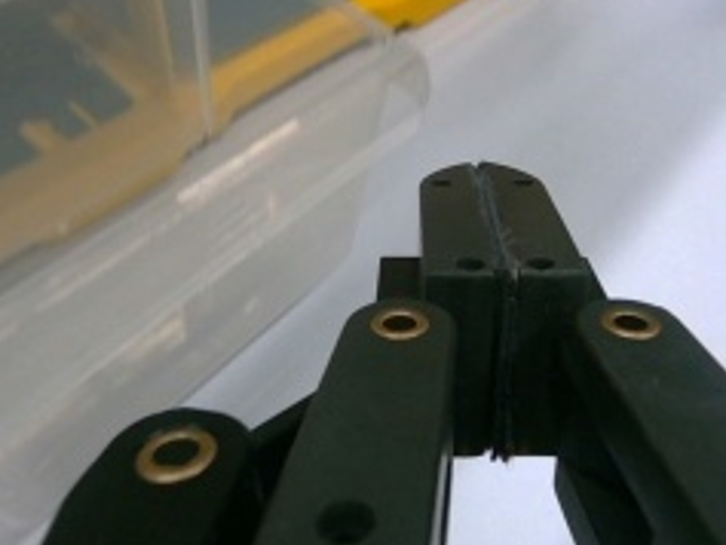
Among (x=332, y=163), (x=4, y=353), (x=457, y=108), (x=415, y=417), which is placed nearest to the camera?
(x=415, y=417)

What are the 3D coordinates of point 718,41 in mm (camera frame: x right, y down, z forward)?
(197, -128, 344)

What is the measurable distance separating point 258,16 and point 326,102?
0.057 meters

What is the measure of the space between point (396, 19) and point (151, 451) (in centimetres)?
27.1

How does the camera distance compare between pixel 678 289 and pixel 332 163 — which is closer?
pixel 332 163

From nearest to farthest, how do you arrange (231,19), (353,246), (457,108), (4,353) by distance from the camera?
(4,353)
(231,19)
(353,246)
(457,108)

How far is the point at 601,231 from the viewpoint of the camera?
0.256 m

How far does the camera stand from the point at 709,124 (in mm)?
301

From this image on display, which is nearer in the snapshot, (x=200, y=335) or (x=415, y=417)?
(x=415, y=417)

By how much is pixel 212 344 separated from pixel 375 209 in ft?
0.286

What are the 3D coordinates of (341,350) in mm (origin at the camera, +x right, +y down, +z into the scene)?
(-2, 9, 75)

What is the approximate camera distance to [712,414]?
61mm

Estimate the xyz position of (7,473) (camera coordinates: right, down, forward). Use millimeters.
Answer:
(-77, 43, 153)

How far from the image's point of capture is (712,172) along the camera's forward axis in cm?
28.2

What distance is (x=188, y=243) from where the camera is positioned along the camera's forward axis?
0.117 meters

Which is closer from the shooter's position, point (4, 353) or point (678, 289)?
point (4, 353)

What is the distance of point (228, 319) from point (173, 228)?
82 millimetres

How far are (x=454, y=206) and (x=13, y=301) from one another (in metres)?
0.067

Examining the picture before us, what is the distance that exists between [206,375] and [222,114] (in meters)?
0.093

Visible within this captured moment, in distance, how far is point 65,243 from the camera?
0.752 ft

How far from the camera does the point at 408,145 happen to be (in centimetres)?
27.4

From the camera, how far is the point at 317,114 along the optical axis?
12.9 cm

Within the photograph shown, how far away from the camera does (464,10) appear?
0.335 meters
